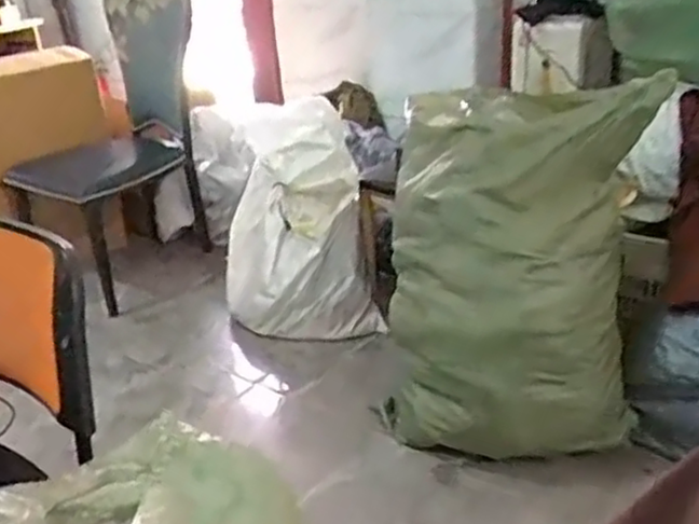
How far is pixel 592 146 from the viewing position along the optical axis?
63.25 inches

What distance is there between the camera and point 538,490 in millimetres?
1656

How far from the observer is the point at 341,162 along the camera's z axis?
223.4 centimetres

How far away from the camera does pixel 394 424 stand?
1922 mm

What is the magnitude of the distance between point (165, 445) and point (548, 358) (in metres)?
0.98

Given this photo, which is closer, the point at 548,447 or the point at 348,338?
the point at 548,447

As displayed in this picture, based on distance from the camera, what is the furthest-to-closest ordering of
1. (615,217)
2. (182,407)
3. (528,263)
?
(182,407) > (615,217) > (528,263)

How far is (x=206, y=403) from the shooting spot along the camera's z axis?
7.012ft

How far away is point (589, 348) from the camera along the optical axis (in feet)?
5.15

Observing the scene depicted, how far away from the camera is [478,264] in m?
1.57

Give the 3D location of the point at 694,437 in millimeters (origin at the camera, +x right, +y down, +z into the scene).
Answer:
(701, 357, 1584)

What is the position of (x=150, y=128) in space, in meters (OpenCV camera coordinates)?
(-0.728, -0.487, 2.761)

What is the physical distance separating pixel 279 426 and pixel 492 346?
72.8cm

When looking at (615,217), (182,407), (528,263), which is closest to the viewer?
(528,263)

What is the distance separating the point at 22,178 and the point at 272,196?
2.983 ft

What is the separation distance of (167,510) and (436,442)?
3.803 ft

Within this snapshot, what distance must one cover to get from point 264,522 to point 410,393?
1094 mm

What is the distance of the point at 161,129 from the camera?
107.85 inches

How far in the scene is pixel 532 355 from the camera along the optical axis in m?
1.57

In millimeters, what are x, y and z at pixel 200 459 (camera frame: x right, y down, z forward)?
(-149, 197, 754)

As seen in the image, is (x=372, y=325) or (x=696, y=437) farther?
(x=372, y=325)

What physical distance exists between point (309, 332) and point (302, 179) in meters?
0.45

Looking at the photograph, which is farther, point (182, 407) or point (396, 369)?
point (182, 407)
